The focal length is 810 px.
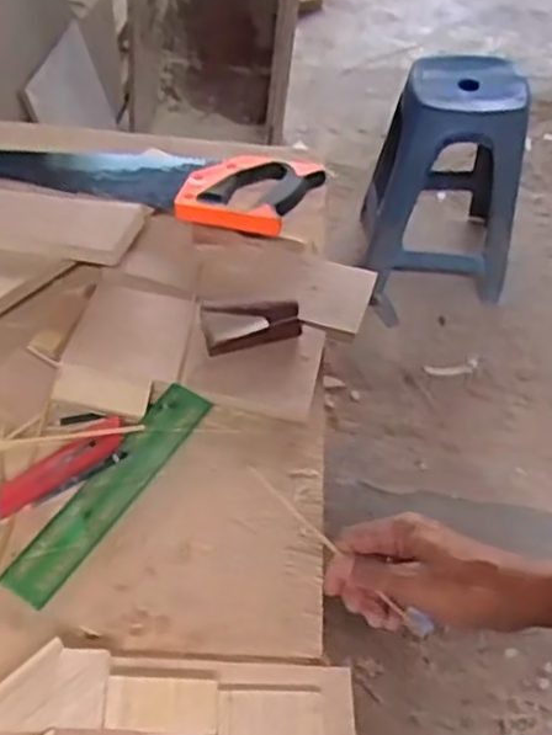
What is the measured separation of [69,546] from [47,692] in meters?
0.138

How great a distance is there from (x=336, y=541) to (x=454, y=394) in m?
1.377

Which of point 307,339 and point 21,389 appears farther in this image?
point 307,339

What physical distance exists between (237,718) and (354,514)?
105.2 centimetres

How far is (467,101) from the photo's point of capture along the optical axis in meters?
1.798

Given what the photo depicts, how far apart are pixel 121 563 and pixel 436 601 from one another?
0.900ft

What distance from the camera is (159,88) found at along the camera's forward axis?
2428mm

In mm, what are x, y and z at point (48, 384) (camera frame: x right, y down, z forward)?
(-215, 16, 757)

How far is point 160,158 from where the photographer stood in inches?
38.42

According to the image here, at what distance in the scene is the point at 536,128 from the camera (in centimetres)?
261.7

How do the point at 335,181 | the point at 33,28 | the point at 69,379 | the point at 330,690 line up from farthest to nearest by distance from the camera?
1. the point at 335,181
2. the point at 33,28
3. the point at 69,379
4. the point at 330,690

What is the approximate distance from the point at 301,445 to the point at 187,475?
113mm

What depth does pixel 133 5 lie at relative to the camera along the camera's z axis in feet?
7.329

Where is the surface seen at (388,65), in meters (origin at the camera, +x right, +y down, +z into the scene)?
(0.356, -0.965, 2.807)

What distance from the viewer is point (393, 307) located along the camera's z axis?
6.838 ft

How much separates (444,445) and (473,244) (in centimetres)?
74.9

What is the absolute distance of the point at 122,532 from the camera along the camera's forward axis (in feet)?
2.230

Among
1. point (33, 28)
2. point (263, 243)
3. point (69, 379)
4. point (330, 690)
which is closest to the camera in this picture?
point (330, 690)

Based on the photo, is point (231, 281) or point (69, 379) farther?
point (231, 281)

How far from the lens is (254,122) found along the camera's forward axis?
99.24 inches

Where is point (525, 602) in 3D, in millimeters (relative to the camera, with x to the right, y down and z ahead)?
(150, 143, 493)

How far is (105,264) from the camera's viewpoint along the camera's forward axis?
854 mm

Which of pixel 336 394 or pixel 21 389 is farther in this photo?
pixel 336 394
